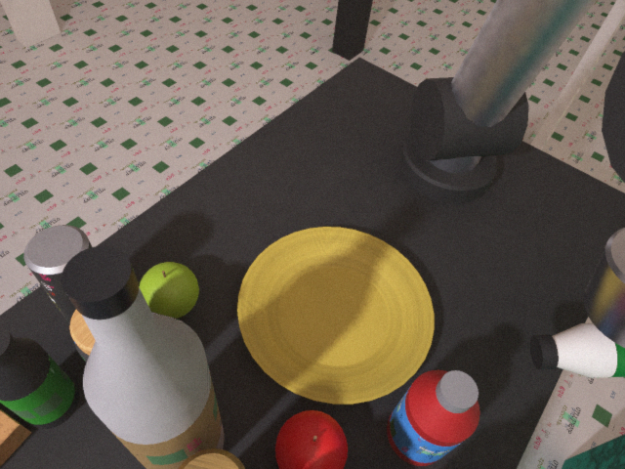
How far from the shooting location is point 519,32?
46.2cm

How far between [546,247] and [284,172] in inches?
14.51

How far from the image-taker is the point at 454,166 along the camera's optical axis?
2.126 feet

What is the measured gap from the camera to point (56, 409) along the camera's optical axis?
0.43 meters

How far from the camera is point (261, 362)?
48.4cm

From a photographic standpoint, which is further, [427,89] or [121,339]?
[427,89]

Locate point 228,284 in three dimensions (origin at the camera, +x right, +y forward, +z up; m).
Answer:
(-0.099, 0.563, -0.059)

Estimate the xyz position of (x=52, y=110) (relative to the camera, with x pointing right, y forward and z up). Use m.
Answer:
(-1.028, 1.892, 0.488)

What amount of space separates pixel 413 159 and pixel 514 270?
0.648 feet

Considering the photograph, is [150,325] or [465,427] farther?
[465,427]

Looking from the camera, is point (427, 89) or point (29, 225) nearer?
point (427, 89)

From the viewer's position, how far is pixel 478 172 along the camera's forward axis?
662 millimetres

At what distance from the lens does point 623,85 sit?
0.28 metres

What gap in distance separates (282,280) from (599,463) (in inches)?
37.94

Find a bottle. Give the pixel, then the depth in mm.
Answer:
(434,416), 387 mm

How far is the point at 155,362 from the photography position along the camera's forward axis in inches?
10.61

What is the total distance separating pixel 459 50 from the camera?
7.885 ft

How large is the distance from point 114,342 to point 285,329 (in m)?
0.30
